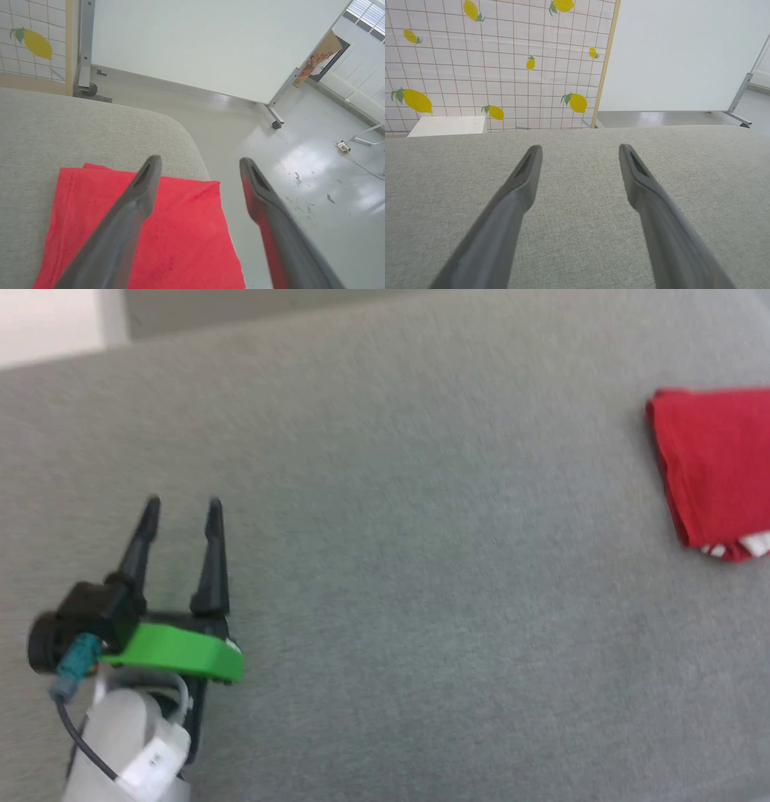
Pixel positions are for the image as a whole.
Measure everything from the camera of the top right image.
1. I want to know how far the spot at (610, 213) is from the camera.
A. 0.190 meters B. 0.756 meters C. 0.379 meters D. 0.095 meters
A.
2. Quick one: depth of the white box at (447, 125)?
A. 1.943 meters B. 0.671 meters C. 1.142 meters
B.
3. Compute the depth of the lemon-print tiled wall at (457, 59) in camera coordinates.
A. 0.618 meters B. 0.323 meters
A.
4. What is the depth value of the spot at (670, 169)?
A. 0.269 meters B. 0.140 meters
A.
5. If you measured from the camera, would the spot at (593, 263) or the spot at (555, 200) be closer?
A. the spot at (555, 200) B. the spot at (593, 263)
B.
6. Camera distance of the spot at (599, 237)?
A. 0.248 meters B. 0.168 meters C. 0.367 meters D. 0.114 meters
B.
7. What's the distance to the spot at (480, 95) from the camera position?
A. 1.069 meters B. 0.464 meters C. 0.704 meters D. 1.623 meters
C.
8. How far is the spot at (630, 165) from me, looking through this camera?
A. 0.274 meters B. 0.157 meters C. 0.090 meters
C.
